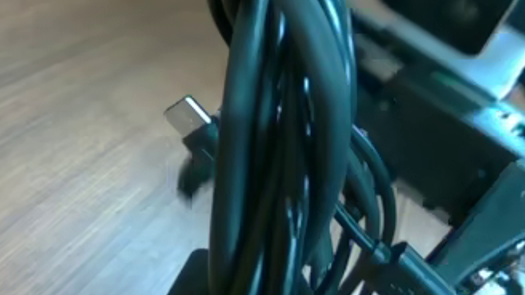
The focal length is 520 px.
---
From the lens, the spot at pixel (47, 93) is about 456 mm away.
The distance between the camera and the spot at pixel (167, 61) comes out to 586 mm.
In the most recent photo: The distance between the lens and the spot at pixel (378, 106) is 200 mm.
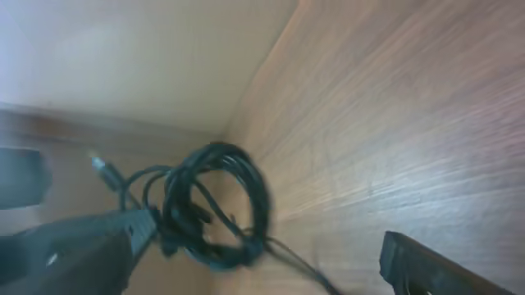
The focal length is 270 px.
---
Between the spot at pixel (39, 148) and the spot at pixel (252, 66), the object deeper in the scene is the spot at pixel (39, 148).
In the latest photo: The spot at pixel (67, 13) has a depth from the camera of 530 mm.
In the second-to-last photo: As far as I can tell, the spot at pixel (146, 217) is 451 mm from the camera.
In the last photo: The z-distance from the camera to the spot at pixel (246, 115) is 716 mm.
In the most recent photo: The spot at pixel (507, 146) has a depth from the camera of 162 mm.
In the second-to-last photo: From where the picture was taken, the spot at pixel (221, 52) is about 665 mm away.
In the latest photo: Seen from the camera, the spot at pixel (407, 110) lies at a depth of 234 mm.
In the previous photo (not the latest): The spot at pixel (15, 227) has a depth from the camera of 374 mm.
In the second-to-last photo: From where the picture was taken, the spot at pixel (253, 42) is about 77 mm away.
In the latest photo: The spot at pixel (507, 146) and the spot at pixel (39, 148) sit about 1044 mm from each other.
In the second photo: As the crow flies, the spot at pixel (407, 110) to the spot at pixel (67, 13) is 643 mm.
